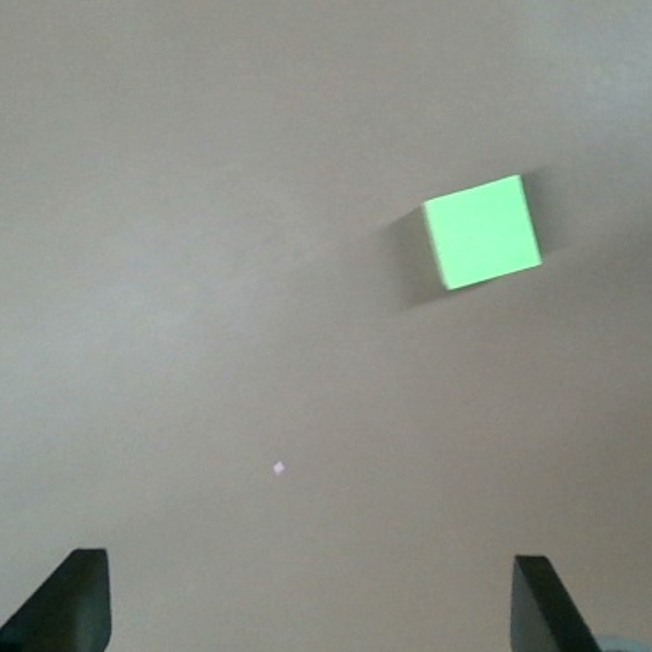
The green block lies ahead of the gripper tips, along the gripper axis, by 11.6 in.
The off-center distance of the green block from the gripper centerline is 3.6 in to the right.
